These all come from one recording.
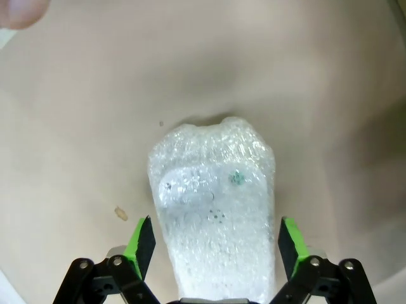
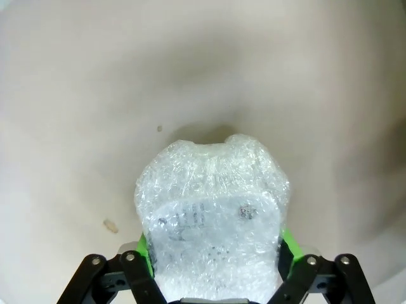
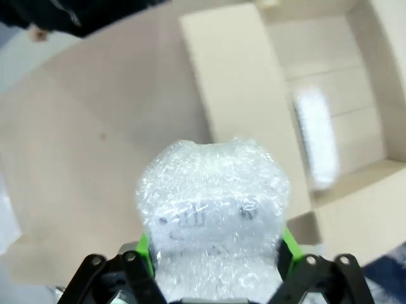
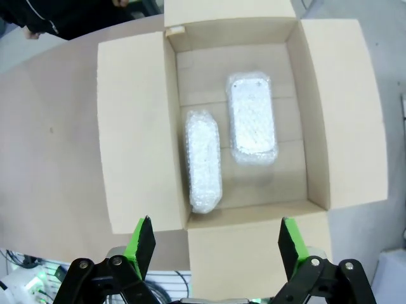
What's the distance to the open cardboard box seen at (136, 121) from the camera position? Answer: Around 358mm.
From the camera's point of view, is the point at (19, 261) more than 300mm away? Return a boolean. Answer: true
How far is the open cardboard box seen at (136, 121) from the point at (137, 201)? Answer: Just about 130mm.
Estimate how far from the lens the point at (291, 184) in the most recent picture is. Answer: Approximately 454mm.
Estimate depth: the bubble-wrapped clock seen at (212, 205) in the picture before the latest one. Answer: 100mm.
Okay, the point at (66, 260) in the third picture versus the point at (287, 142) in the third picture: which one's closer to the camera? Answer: The point at (287, 142) in the third picture is in front.
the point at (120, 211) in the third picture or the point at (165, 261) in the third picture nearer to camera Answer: The point at (165, 261) in the third picture is the nearer one.
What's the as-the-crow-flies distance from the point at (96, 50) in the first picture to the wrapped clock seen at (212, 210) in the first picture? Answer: 164mm or so.
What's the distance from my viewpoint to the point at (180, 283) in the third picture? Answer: 114mm, roughly.
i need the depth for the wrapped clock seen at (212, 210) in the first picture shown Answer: Close to 140mm.
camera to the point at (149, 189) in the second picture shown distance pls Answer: Maybe 108mm.
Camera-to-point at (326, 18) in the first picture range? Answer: It's 146mm away.
